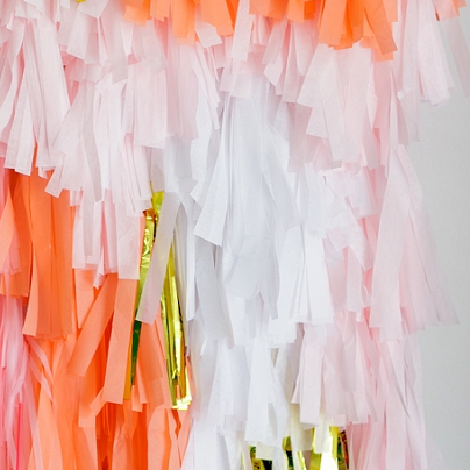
Length of the gold foil tassel at <164, 315>?
1) 41cm
2) 14cm
3) 69cm
4) 24cm
4) 24cm
